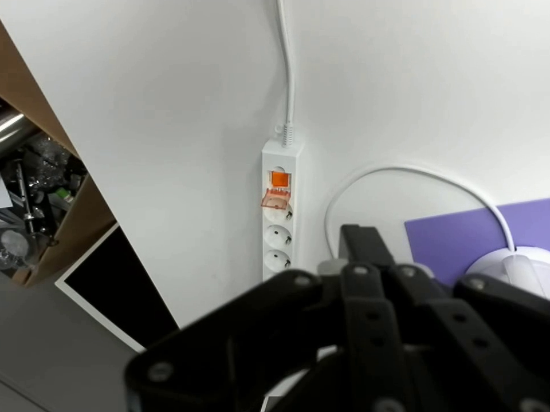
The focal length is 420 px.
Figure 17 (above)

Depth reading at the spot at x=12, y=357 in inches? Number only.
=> 44.0
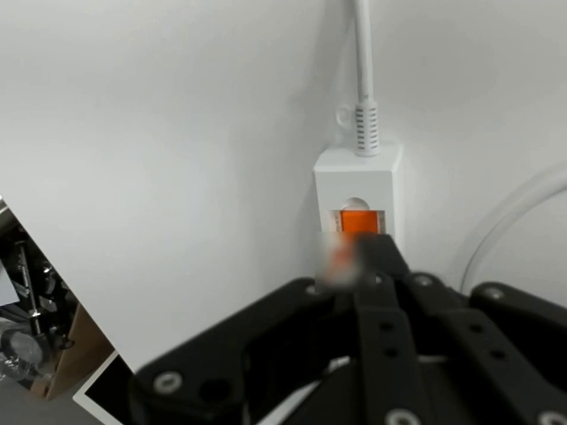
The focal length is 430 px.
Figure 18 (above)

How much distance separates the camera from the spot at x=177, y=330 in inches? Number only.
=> 15.9
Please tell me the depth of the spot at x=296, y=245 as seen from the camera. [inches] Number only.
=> 12.6
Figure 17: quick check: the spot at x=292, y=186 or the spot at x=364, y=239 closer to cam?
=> spot at x=364, y=239
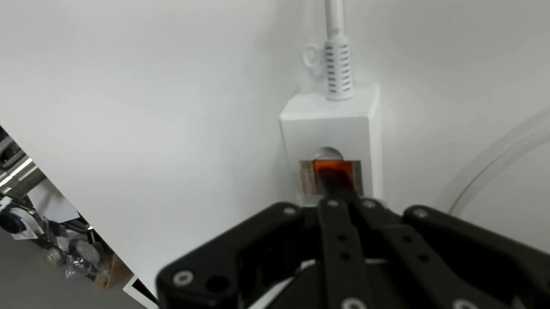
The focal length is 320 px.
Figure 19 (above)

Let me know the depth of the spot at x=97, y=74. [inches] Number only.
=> 9.5
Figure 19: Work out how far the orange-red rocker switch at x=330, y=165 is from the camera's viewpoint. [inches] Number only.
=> 6.5
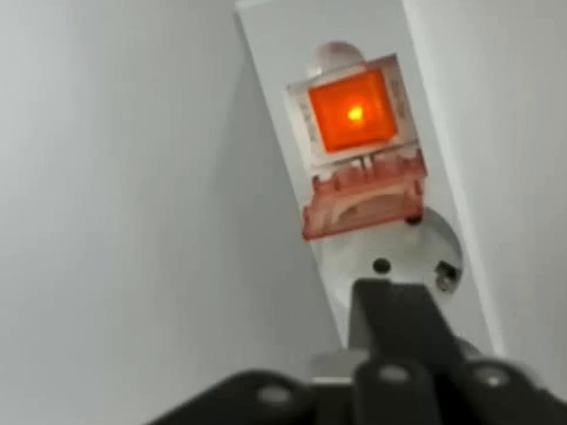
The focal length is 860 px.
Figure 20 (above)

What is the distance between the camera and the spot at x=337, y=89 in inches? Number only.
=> 9.4
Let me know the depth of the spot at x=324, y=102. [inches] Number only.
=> 9.5
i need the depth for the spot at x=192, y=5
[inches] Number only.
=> 11.1
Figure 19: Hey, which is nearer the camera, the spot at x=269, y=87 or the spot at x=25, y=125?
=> spot at x=269, y=87
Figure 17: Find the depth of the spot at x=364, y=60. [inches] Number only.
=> 18.4
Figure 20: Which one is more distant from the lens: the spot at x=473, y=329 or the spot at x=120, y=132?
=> spot at x=120, y=132
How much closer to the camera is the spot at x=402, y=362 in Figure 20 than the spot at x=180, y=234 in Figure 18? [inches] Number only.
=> 8.6
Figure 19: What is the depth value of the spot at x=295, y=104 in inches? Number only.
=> 6.7
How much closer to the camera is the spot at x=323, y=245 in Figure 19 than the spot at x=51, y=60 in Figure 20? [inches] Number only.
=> 8.0
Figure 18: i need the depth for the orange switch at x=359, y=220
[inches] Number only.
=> 9.7
